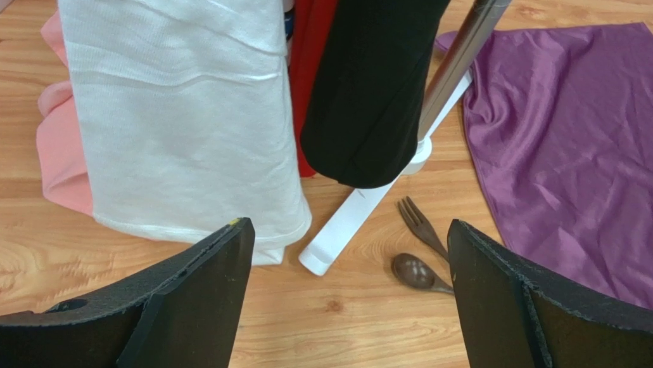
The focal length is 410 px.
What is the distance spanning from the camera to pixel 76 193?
385 mm

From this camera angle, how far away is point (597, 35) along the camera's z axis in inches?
26.16

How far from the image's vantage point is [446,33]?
1.947 ft

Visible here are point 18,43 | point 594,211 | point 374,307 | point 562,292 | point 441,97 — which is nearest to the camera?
point 562,292

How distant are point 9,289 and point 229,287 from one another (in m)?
0.338

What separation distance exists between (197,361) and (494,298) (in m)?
0.073

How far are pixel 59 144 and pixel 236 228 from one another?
0.348 m

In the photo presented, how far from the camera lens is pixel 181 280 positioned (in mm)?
90

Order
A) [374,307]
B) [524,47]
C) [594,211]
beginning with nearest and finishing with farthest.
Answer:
[374,307], [594,211], [524,47]

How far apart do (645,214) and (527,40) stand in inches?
12.08

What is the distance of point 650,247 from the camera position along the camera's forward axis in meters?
0.496

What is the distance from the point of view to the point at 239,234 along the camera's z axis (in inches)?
5.15

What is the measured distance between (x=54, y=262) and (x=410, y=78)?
0.344 meters

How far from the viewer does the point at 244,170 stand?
0.818 feet

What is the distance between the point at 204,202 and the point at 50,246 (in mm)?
194

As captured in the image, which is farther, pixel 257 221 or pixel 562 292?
pixel 257 221

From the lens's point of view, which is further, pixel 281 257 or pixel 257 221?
pixel 281 257

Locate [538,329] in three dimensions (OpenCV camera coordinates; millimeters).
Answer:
(40, 27, 75)

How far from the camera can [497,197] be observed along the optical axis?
0.486m

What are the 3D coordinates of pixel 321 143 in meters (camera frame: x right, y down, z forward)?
(-0.003, -0.027, 0.273)

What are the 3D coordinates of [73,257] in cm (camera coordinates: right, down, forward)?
(-22.2, 6.5, 37.6)

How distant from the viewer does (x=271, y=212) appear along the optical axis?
28.8cm

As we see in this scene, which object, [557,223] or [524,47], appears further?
[524,47]
